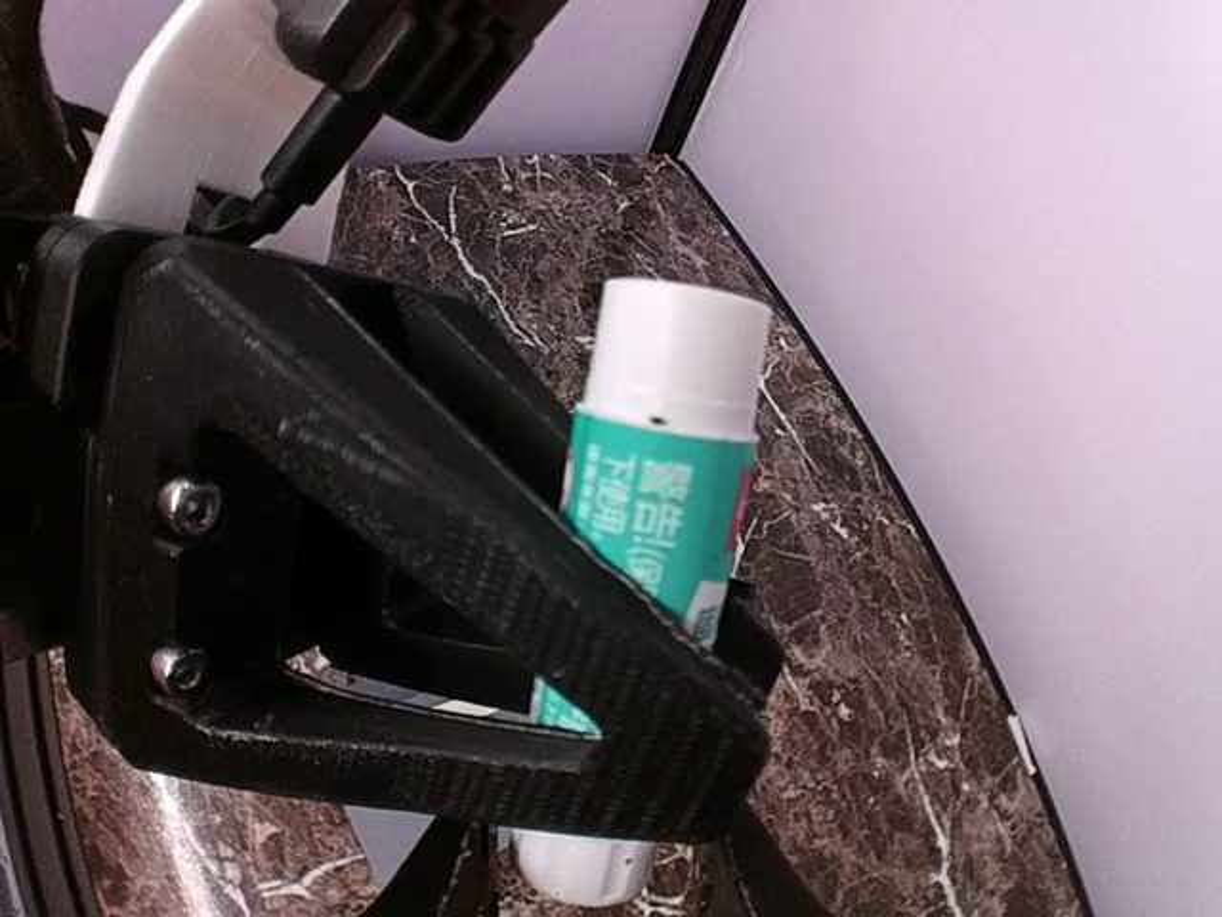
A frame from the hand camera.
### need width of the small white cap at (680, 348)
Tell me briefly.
17 mm wide.

